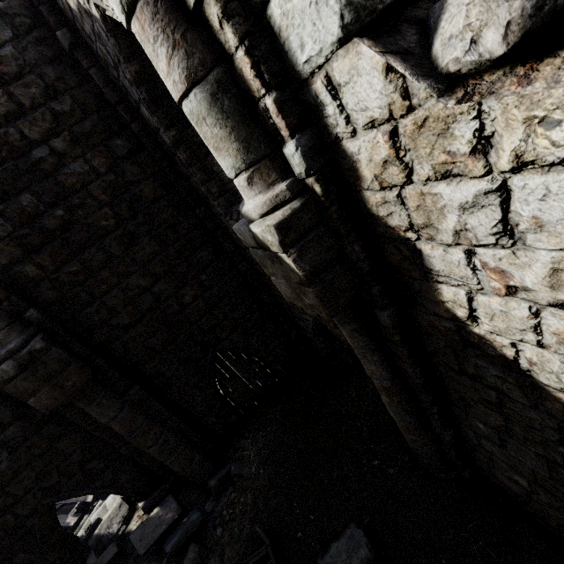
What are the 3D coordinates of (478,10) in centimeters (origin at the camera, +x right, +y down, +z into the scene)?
(88, -122, 126)

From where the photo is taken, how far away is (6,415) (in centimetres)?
583

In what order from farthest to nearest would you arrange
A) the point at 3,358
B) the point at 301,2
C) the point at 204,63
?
the point at 3,358, the point at 204,63, the point at 301,2

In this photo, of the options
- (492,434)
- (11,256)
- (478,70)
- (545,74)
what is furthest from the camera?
(11,256)

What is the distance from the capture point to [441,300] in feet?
8.50

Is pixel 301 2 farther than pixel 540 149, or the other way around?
pixel 301 2

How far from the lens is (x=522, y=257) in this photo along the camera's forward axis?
1.73 metres

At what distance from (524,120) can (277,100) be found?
5.03 feet

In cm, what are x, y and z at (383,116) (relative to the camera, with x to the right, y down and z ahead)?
(64, -103, 176)

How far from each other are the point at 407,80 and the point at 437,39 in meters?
0.23

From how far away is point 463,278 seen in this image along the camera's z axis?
87.0 inches

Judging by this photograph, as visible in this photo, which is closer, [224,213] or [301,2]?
[301,2]

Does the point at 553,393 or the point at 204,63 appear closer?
the point at 204,63

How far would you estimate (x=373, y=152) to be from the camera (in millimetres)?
2016

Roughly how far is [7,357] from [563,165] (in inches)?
295

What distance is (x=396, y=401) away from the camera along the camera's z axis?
425cm

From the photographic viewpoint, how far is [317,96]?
203 cm

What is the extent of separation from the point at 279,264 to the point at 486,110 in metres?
2.00

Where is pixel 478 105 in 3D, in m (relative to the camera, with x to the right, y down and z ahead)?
(0.94, -0.85, 1.35)

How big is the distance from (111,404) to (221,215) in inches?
189

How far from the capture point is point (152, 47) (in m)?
2.16

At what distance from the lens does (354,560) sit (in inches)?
177

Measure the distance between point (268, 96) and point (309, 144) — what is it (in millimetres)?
454
